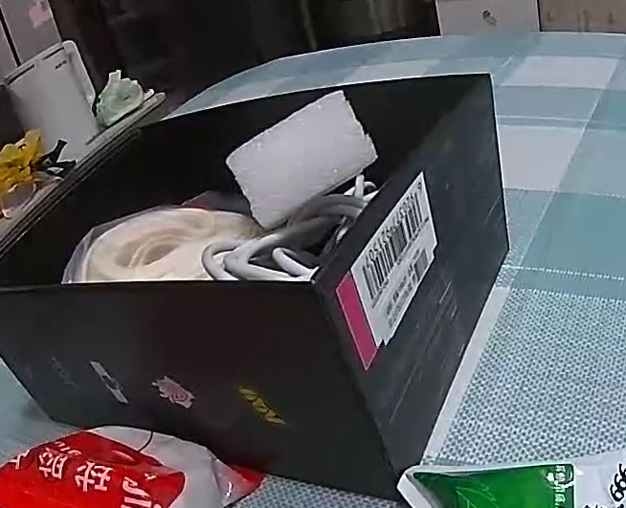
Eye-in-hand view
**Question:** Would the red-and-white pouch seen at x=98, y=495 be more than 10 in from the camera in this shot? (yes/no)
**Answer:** no

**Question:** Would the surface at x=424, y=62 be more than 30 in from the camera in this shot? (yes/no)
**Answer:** no

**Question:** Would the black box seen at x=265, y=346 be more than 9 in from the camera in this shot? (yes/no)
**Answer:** no

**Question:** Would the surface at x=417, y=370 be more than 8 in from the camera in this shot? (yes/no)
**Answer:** no

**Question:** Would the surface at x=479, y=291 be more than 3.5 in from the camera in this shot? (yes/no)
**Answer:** yes

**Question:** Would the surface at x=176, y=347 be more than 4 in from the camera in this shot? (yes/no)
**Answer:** yes

